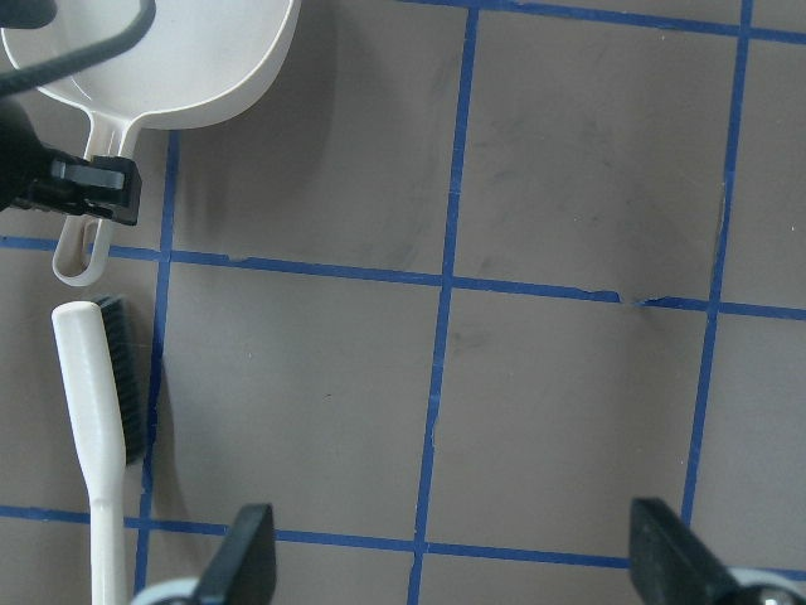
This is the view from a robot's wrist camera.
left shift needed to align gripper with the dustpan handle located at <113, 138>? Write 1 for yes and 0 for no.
1
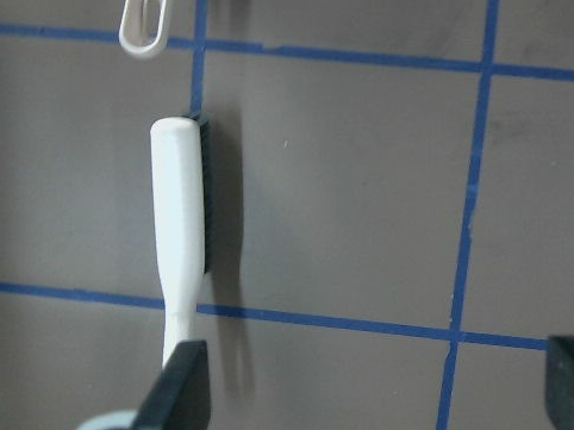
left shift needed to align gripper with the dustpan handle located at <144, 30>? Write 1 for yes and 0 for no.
1
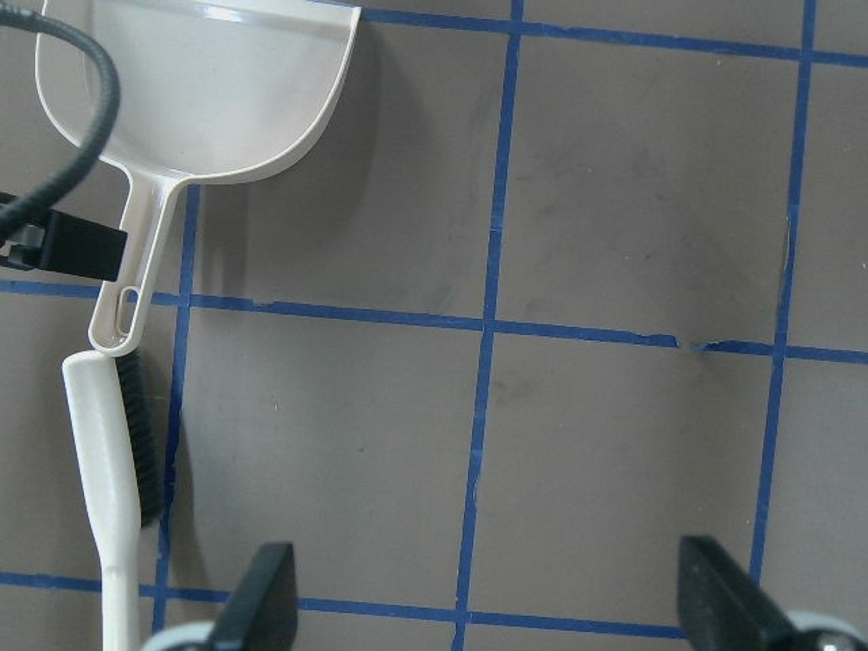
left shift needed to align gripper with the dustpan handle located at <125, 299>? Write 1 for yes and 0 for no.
1
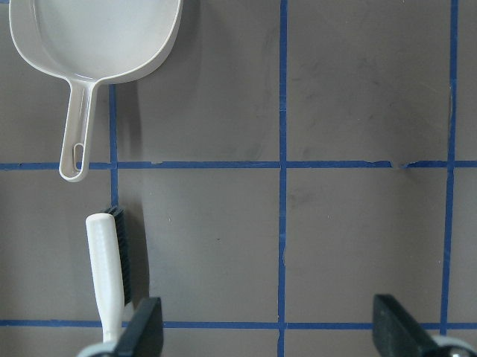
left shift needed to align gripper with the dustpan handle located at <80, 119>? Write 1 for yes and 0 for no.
1
